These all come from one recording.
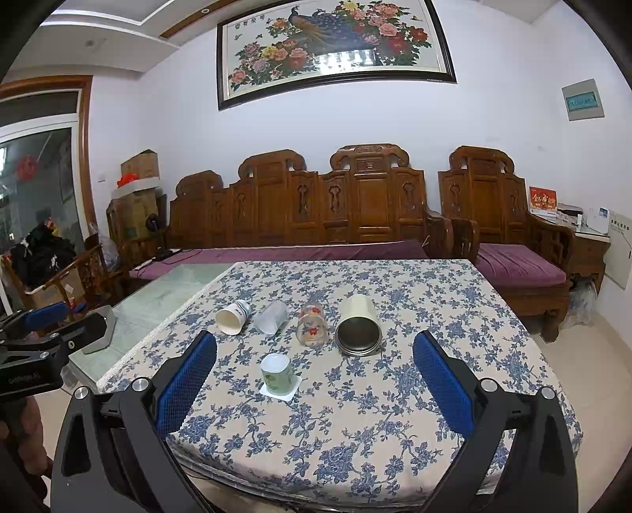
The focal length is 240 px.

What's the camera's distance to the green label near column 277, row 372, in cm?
35.6
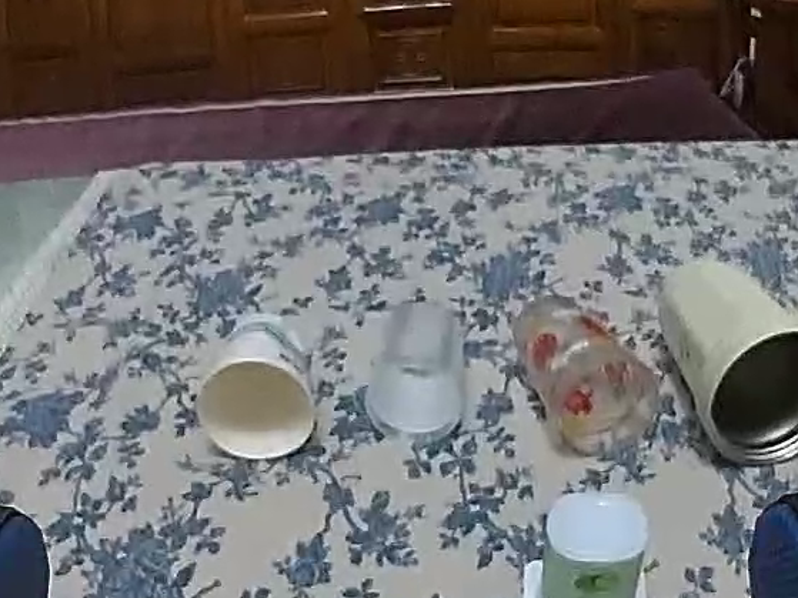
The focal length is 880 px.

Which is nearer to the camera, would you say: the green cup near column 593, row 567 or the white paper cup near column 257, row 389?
green cup
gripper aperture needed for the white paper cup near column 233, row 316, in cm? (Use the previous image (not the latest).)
6.4
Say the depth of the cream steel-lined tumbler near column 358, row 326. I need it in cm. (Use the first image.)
47.6
